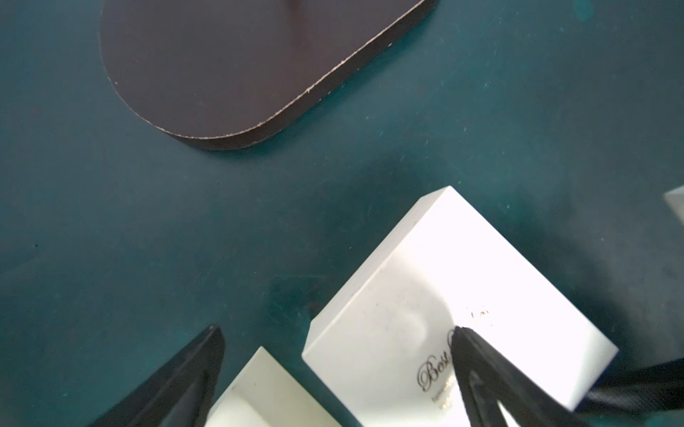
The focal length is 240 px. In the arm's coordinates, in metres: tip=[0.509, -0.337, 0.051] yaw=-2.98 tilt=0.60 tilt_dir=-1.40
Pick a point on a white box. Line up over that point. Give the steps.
White box: at (445, 274)
Spot straight below the gripper: (340, 341)
Error right in the image ≈ 0.044 m
Error up in the image ≈ 0.025 m
Image right, in the arm's axes = (cos(yaw), sin(yaw)) = (cos(-2.98), sin(-2.98)) = (-0.987, -0.161)
Image up, in the arm's axes = (-sin(yaw), cos(yaw)) = (0.161, -0.987)
Move = error right × image right + error up × image up = 0.044 × (-0.987, -0.161) + 0.025 × (0.161, -0.987) = (-0.039, -0.032) m
Goal = tip + move = (0.509, -0.337) + (-0.039, -0.032) = (0.470, -0.369) m
Distance to move = √((-0.039)² + (-0.032)²) = 0.050 m
Lined up already (within 0.02 m)? 0.050 ≥ 0.02, so no
